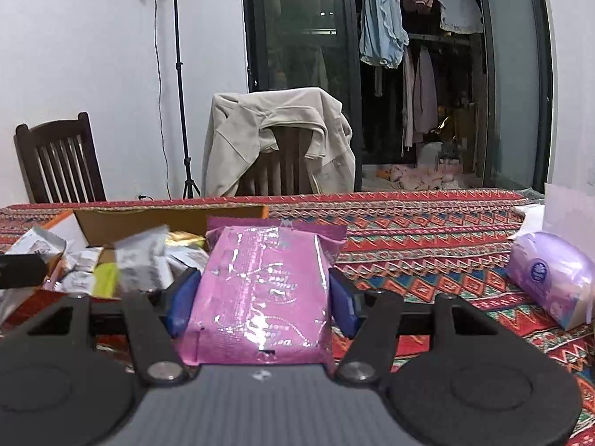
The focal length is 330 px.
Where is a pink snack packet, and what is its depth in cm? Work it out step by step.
Location: (262, 289)
Edges: (196, 295), (328, 295)
Size in the image = 328 - 196 = 132 px
True size ≈ 4.9 cm
Depth = focal length · true size / size in the image = 330 · 4.9 / 132 = 12.3 cm
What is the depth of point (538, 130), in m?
1.830
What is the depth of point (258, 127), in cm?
119.1
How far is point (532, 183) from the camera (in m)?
1.965
